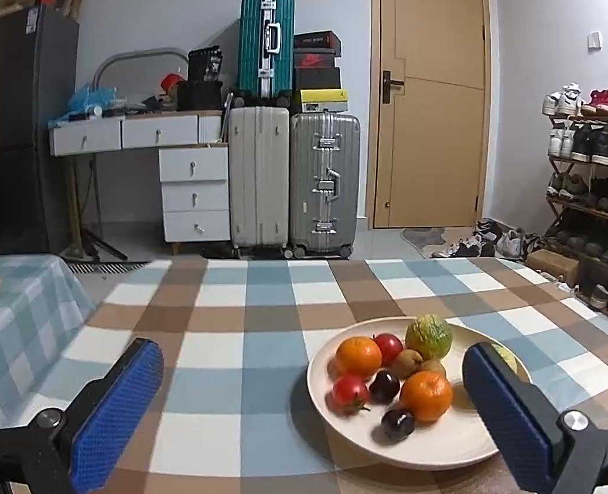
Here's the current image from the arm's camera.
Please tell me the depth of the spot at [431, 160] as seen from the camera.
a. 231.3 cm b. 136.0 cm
a.
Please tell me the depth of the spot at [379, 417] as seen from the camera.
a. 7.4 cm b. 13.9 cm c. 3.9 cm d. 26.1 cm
d.
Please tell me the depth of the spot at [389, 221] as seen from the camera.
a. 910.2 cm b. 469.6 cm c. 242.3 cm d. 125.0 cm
c.
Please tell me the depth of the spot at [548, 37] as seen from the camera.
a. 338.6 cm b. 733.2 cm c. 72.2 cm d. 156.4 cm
d.
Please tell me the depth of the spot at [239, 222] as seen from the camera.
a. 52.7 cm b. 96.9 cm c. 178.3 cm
c.
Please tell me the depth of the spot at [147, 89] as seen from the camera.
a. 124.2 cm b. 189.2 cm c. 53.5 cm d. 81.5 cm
b.
